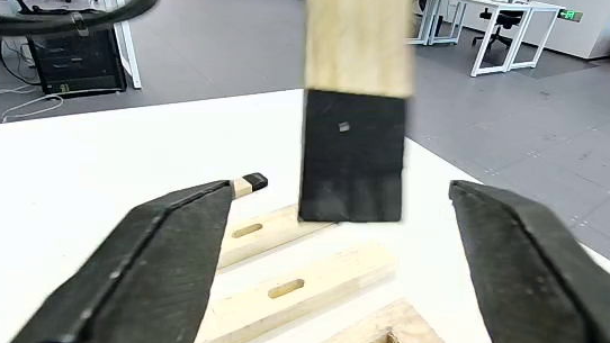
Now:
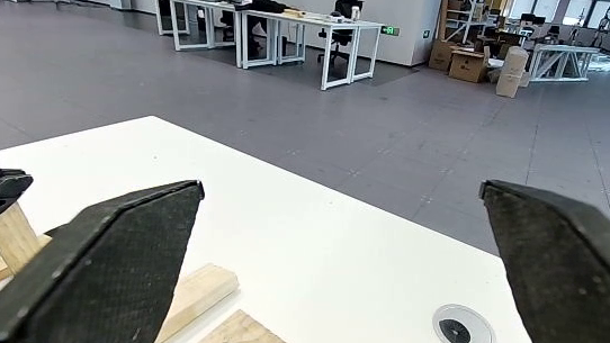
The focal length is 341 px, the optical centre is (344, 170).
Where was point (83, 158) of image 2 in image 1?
[271, 116]
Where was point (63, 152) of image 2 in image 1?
[256, 108]
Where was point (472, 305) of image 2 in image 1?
out of view
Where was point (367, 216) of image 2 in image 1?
hidden
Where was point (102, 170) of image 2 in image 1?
[285, 129]
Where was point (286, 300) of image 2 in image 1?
[444, 300]
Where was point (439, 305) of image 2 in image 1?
out of view
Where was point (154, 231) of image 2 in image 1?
on the gripper
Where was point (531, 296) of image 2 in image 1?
on the gripper
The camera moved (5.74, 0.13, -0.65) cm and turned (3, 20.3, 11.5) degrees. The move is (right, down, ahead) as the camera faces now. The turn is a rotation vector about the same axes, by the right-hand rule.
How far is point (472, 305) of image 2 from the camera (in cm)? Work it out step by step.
In image 1: out of view, so can't triangulate
Depth by eye ≈ 34.5 cm
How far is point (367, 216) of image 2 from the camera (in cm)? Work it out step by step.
In image 1: hidden, so can't triangulate
Depth by eye ≈ 46.2 cm
